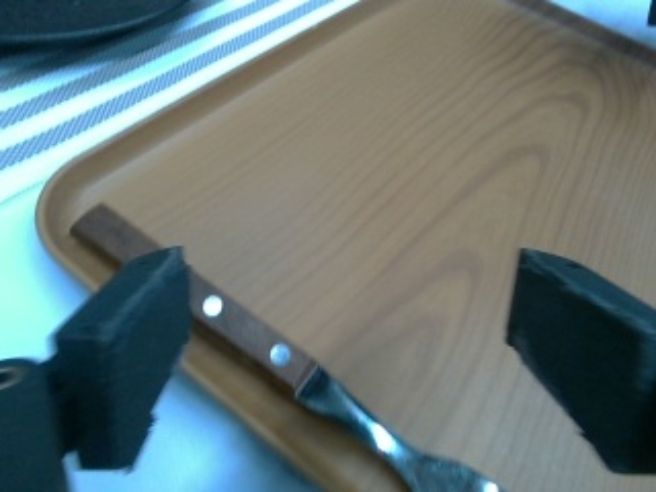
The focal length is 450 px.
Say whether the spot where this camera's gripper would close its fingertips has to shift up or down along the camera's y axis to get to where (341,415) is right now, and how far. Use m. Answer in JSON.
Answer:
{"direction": "down", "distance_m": 0.044}

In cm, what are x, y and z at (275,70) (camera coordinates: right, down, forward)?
(-2.9, -9.6, 24.1)

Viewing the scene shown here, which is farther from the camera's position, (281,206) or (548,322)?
(281,206)

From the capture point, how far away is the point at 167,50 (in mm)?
242

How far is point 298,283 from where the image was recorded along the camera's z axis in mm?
167

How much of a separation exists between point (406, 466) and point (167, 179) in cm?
14.0

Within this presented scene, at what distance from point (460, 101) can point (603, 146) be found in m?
0.09

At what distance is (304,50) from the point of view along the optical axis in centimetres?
25.6

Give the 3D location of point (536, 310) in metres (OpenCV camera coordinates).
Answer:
(0.040, 0.012, 0.087)

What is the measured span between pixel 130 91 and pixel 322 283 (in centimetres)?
14.1

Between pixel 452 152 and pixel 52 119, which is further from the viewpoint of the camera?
pixel 452 152

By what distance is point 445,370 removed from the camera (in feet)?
0.52

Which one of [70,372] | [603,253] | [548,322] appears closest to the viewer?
[70,372]

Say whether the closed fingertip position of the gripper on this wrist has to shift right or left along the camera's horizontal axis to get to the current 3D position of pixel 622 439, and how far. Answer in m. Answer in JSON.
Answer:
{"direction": "right", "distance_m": 0.040}

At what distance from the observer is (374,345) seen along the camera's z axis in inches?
6.24

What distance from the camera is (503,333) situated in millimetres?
173

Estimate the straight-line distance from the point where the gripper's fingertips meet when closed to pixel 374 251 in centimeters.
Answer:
7.1

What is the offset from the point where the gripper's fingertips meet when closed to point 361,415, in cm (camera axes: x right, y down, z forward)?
(0.5, 4.4, 2.3)

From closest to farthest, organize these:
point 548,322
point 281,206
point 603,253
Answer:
point 548,322 < point 281,206 < point 603,253

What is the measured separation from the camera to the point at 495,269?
19.1cm

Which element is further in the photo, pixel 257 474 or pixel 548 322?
pixel 257 474

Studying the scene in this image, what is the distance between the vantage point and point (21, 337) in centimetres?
13.7

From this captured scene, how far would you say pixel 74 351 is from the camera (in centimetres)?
6.1

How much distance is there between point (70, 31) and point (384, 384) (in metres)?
0.21

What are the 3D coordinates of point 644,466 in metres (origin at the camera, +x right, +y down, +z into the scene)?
(0.048, 0.033, 0.069)

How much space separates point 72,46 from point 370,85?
6.33 inches

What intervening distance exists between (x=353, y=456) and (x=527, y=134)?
0.668 ft
